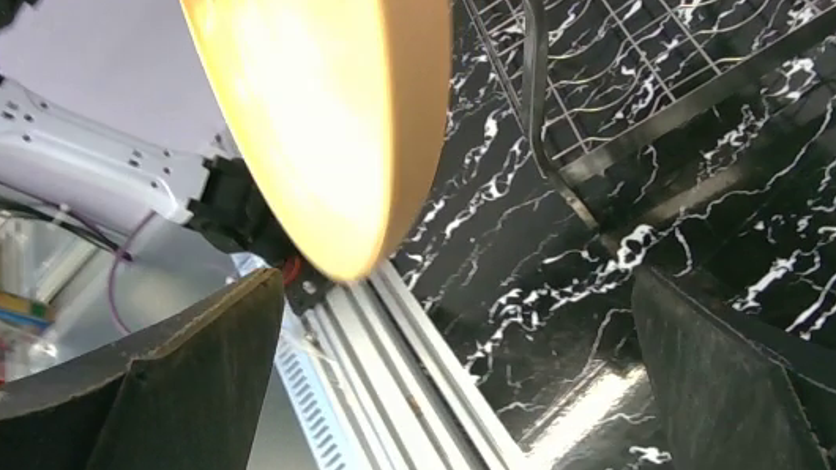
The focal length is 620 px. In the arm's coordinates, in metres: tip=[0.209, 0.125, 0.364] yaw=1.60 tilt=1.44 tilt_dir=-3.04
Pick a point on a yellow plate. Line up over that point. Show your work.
Yellow plate: at (317, 11)
Going straight down, the gripper lands at: (722, 467)
Gap right in the picture ≈ -0.034 m
Gap up in the picture ≈ 0.086 m
Picture right, in the arm's axes = (cos(yaw), sin(yaw)) = (cos(1.60), sin(1.60)) = (-0.029, 1.000)
Picture up, in the arm's axes = (-sin(yaw), cos(yaw)) = (-1.000, -0.029)
Move = gap right × picture right + gap up × picture up = -0.034 × (-0.029, 1.000) + 0.086 × (-1.000, -0.029) = (-0.085, -0.036) m
New position = tip + move = (0.209, 0.125) + (-0.085, -0.036) = (0.124, 0.089) m
Length of the move = √((-0.085)² + (-0.036)²) = 0.092 m
Lined up to begin with (within 0.02 m)? 0.092 ≥ 0.02, so no
